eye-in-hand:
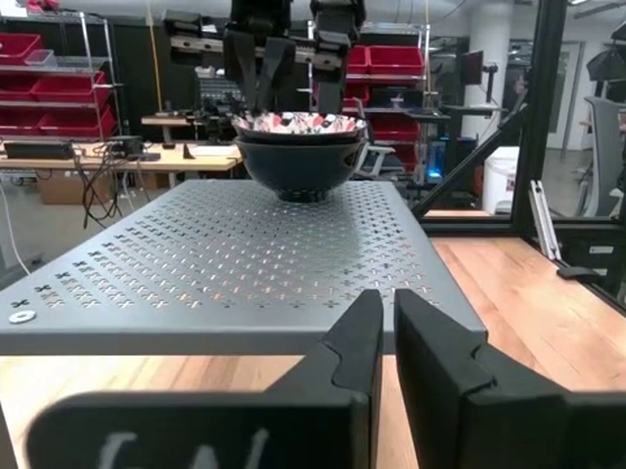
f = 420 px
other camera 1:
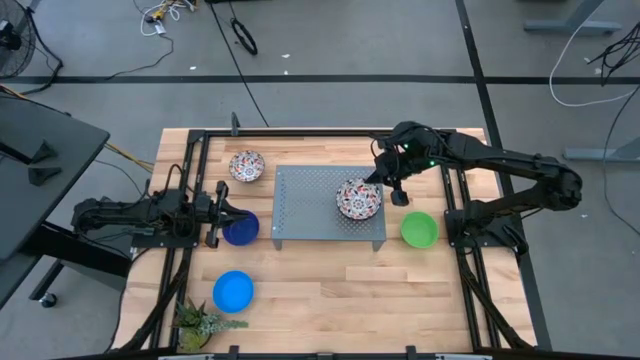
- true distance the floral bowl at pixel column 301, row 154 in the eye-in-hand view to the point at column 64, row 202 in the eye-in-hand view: 4.13 m
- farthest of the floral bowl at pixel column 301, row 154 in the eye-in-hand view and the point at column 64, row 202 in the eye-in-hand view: The point at column 64, row 202 in the eye-in-hand view
